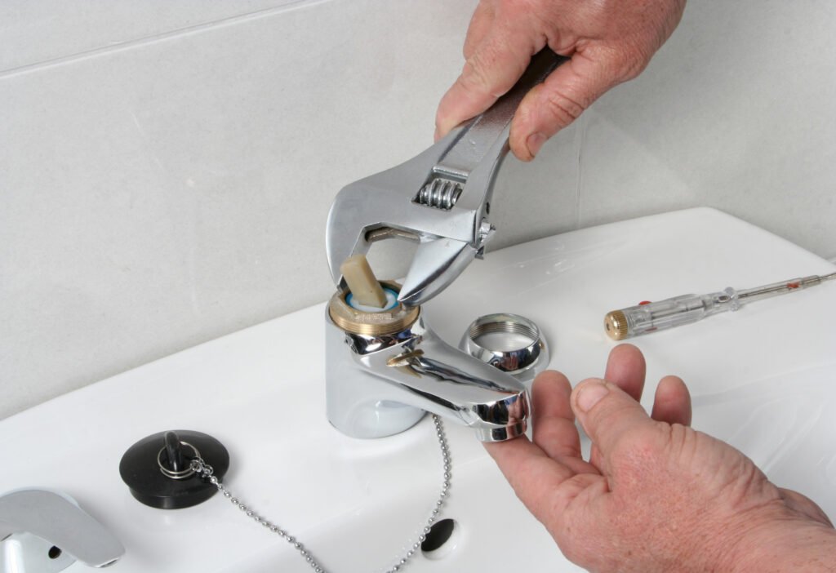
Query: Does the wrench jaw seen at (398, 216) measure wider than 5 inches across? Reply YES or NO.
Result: NO.
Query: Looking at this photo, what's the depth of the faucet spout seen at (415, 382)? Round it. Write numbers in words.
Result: Twenty-two inches.
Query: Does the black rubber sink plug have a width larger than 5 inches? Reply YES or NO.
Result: NO.
